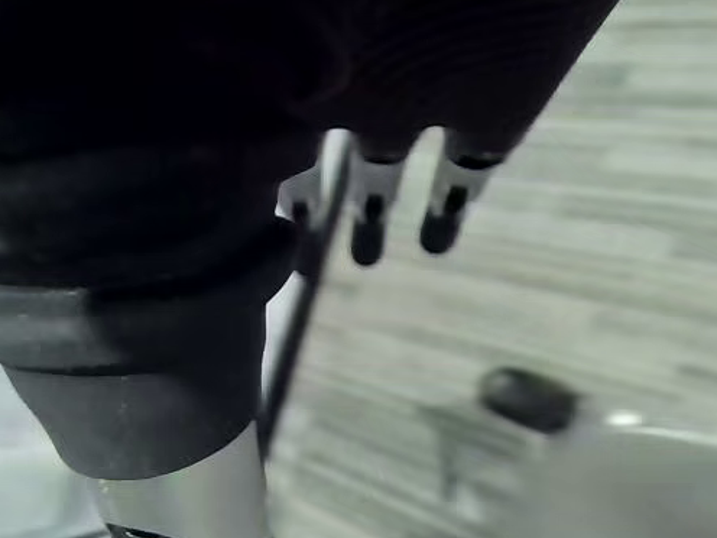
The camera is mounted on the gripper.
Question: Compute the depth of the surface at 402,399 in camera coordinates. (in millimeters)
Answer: 603 mm.

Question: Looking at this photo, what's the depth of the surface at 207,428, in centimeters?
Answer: 6.6 cm.

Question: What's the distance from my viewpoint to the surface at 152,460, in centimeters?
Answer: 6.5 cm.

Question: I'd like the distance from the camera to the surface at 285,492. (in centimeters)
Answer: 64.0 cm.

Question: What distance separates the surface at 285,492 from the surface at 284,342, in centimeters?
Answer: 23.2 cm.

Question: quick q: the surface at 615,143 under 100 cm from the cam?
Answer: Yes.

